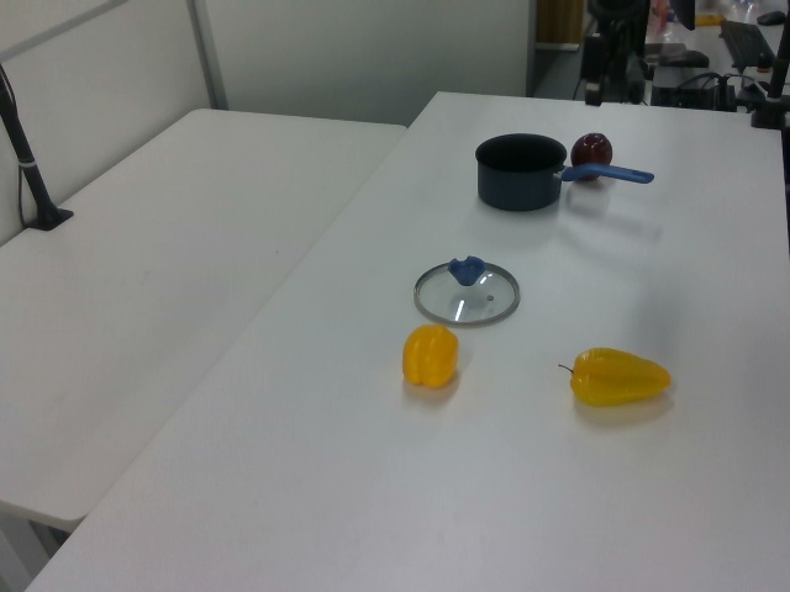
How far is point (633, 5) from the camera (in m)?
0.957
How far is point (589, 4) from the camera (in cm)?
98.1
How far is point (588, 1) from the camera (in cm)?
98.4
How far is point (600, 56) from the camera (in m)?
0.967
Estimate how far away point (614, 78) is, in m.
1.092
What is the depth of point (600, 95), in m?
1.020
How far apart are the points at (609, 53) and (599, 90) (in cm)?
4.9
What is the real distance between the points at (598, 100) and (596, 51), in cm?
7.8
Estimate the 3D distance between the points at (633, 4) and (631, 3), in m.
0.004
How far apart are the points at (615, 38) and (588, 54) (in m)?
0.052
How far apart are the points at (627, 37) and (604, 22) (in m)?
0.066
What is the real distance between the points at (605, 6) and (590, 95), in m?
0.114
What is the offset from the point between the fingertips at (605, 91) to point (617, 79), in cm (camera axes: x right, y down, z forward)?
2.5, -2.5, 2.5
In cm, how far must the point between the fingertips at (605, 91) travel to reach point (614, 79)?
4.3
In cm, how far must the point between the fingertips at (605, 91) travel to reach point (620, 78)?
4.3
